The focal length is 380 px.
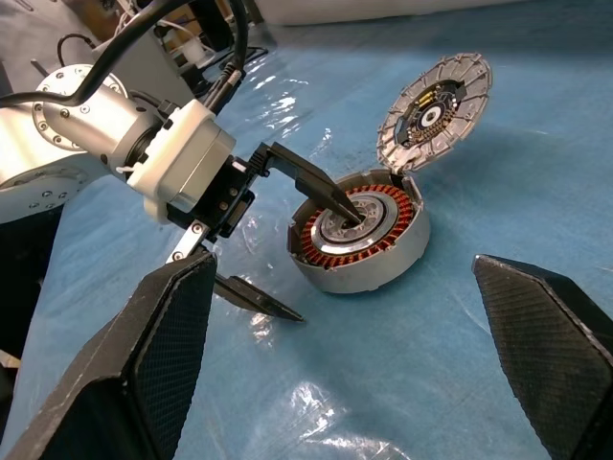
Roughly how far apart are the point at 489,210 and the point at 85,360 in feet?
0.80

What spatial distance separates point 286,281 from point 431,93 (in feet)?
0.56

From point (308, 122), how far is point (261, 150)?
10.20 inches

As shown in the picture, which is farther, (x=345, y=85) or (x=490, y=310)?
(x=345, y=85)

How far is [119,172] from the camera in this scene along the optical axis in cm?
22.0

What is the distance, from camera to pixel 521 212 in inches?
9.12

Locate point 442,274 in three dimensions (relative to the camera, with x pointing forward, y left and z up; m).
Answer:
(0.223, -0.083, -0.024)

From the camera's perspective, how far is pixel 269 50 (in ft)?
2.87

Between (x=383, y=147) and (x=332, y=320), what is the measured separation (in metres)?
0.14

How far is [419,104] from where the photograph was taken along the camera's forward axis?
272 mm

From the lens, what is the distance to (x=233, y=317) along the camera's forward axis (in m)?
0.27

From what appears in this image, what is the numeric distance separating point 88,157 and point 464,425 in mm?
244

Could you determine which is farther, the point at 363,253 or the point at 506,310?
the point at 363,253

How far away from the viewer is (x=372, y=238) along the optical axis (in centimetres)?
22.8

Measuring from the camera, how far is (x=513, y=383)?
0.09m

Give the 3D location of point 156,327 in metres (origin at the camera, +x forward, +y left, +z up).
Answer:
(0.066, 0.026, -0.017)

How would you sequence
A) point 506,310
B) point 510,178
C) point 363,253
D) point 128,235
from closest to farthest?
1. point 506,310
2. point 363,253
3. point 510,178
4. point 128,235

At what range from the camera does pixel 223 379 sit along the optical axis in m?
0.24

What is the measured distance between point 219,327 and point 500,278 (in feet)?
0.72

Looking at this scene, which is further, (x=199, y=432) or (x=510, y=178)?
(x=510, y=178)

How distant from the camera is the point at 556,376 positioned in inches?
2.78

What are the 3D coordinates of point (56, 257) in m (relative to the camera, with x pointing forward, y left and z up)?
(0.523, 0.346, -0.033)

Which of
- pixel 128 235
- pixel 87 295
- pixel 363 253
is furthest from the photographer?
pixel 128 235
